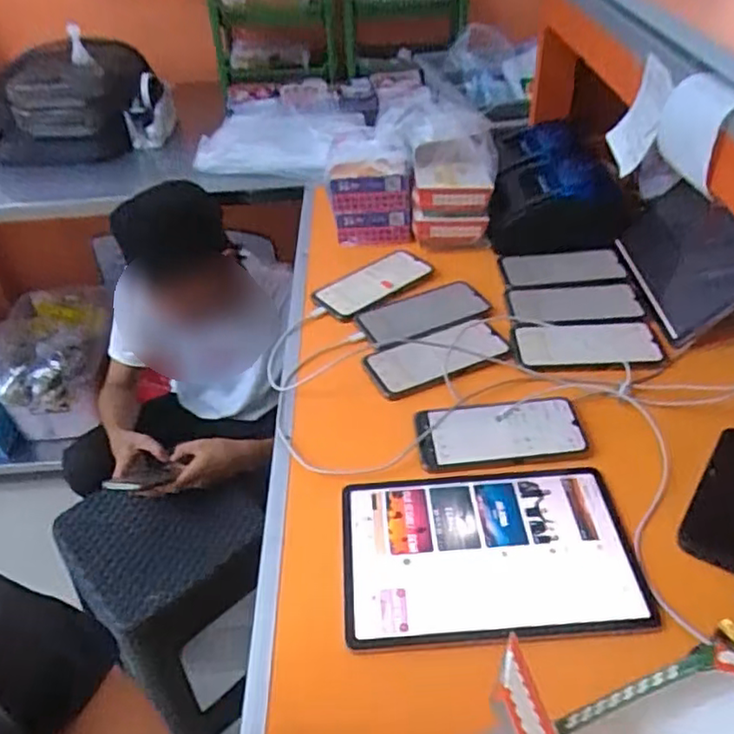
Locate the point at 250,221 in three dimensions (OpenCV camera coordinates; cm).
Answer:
(-21.5, -26.8, 117.1)

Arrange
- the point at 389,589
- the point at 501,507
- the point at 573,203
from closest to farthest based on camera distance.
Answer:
the point at 389,589 < the point at 501,507 < the point at 573,203

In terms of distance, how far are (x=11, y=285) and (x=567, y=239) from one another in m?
1.695

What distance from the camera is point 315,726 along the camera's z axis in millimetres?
473

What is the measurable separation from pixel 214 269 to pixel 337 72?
663 mm

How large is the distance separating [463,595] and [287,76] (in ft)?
4.496

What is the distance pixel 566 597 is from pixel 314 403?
0.355 metres

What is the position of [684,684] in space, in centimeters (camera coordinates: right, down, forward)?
(16.8, 16.8, 33.5)

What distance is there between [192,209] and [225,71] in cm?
46.1

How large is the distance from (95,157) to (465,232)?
80.2 centimetres

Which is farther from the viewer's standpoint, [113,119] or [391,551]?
[113,119]

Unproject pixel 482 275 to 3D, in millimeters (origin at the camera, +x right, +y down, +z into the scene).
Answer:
(174, -137, 952)

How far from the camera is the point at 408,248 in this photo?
3.148 ft

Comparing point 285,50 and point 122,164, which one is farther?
point 285,50

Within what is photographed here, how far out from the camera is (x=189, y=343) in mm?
1192

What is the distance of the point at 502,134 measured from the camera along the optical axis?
3.408 feet

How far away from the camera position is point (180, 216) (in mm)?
1064

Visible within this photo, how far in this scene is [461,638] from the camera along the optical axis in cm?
50.4

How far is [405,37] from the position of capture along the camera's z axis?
143.1 centimetres

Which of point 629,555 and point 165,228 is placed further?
point 165,228

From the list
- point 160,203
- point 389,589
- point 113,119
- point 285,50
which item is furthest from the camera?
point 285,50

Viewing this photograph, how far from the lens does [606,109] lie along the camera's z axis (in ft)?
2.905

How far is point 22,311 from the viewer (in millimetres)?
1779
